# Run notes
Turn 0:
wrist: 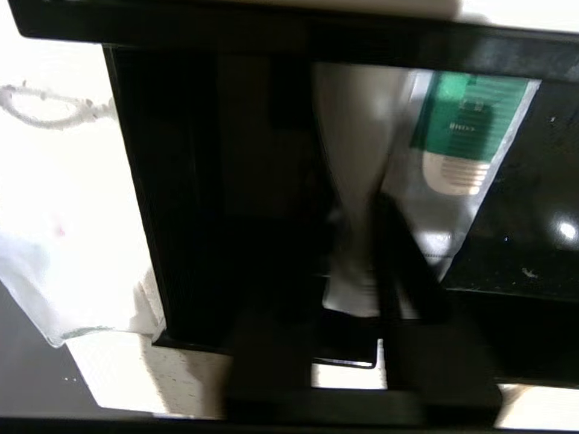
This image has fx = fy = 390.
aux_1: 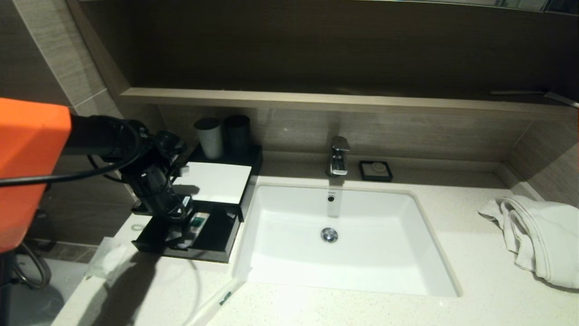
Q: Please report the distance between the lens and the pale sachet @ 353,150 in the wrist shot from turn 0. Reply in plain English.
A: About 0.123m from the camera.
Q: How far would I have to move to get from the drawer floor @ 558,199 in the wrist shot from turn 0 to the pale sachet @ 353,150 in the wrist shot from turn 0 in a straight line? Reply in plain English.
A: Best guess: 0.087m.
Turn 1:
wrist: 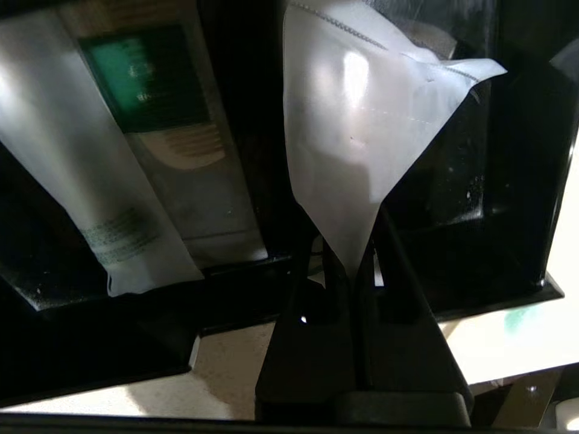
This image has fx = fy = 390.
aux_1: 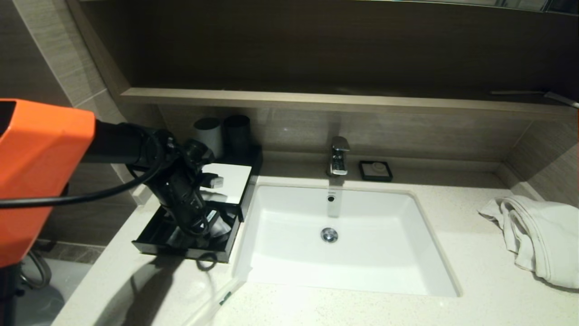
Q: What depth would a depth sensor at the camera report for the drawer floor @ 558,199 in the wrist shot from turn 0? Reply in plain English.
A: That's 0.144m.
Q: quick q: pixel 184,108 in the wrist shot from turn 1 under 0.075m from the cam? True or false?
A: False.
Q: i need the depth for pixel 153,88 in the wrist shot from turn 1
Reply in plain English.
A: I'd say 0.124m.
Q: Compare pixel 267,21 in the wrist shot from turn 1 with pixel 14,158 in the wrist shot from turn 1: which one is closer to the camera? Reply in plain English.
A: Pixel 267,21 in the wrist shot from turn 1.
